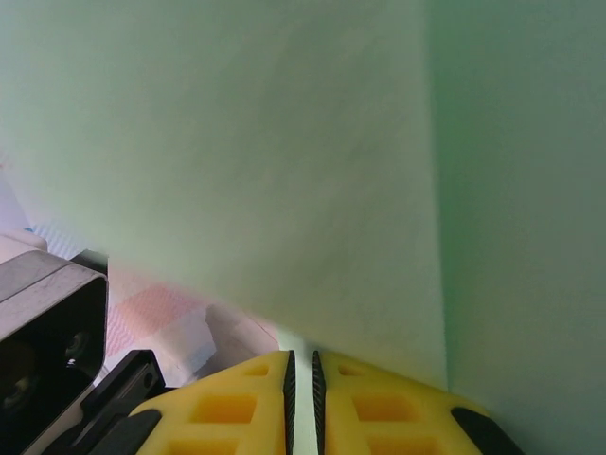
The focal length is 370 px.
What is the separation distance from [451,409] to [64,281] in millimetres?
97

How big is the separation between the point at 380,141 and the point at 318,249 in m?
0.029

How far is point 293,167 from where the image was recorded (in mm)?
78

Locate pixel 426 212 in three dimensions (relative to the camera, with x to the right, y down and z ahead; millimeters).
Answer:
(20, -3, 59)

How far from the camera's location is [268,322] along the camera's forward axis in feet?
0.353

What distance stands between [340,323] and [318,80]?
0.169 feet

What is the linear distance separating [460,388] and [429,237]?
2.9 centimetres

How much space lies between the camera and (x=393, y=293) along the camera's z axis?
7.0 cm

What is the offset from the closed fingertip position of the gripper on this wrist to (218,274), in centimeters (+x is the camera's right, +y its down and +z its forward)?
(-2.7, -2.1, 2.5)

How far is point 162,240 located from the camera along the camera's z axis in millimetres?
141

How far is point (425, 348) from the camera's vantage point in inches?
2.72

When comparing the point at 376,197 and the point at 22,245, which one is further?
the point at 22,245

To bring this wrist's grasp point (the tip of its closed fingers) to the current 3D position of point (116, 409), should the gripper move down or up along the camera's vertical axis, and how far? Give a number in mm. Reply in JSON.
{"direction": "down", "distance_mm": 32}

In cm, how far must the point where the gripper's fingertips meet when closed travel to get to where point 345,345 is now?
1.4

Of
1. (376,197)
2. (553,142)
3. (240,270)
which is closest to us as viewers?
(553,142)

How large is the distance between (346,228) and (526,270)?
1.27 inches

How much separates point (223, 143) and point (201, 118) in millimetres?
10

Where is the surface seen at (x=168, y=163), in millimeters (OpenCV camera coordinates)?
(-41, -21, 118)

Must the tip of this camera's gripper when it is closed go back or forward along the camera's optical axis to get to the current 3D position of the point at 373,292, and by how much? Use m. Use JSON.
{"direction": "back", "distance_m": 0.019}

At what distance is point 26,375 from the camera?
9.0 centimetres

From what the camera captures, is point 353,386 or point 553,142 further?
point 353,386

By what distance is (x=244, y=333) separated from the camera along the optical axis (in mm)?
122

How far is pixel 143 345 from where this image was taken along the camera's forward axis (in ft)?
0.805

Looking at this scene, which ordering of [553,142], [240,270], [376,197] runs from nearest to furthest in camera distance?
1. [553,142]
2. [376,197]
3. [240,270]

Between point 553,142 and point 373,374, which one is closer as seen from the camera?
point 553,142

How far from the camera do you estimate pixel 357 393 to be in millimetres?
68

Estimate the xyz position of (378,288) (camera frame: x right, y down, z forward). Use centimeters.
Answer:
(1.6, 1.2, 7.2)
